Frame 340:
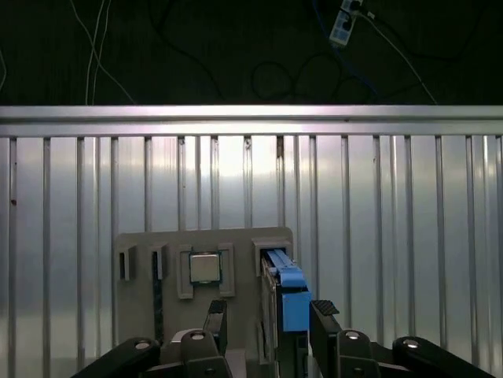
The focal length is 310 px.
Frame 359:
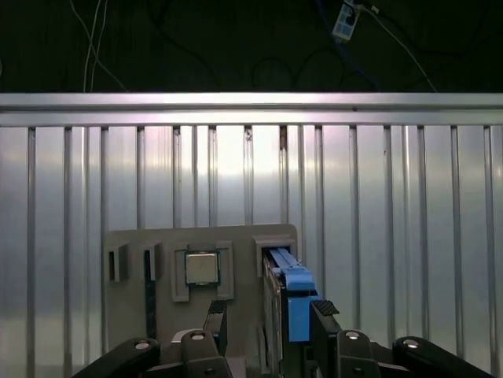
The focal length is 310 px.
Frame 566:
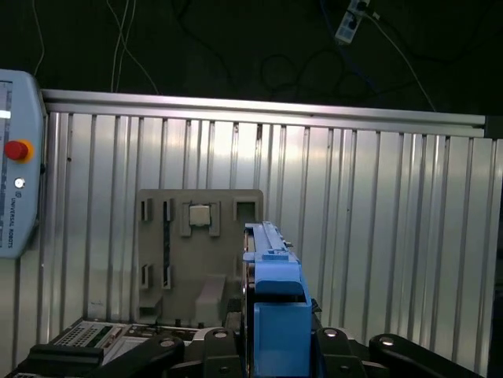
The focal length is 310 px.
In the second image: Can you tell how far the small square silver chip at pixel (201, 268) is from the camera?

about 0.323 m

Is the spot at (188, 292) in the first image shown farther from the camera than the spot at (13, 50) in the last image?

no

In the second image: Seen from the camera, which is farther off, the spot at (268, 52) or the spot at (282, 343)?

the spot at (268, 52)

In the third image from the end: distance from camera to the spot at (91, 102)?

about 1.192 m

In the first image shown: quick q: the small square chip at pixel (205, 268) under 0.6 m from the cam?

yes

